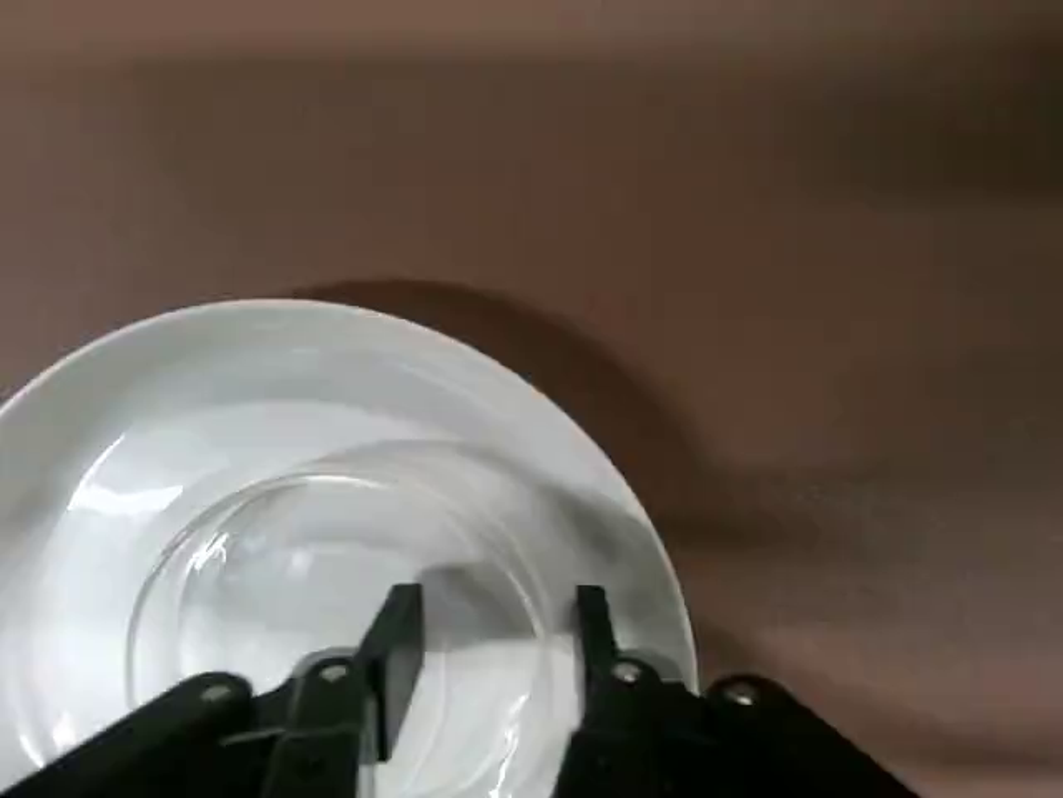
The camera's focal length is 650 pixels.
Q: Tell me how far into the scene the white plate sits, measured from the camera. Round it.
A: ~0.15 m
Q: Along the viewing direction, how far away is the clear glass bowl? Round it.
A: ~0.16 m
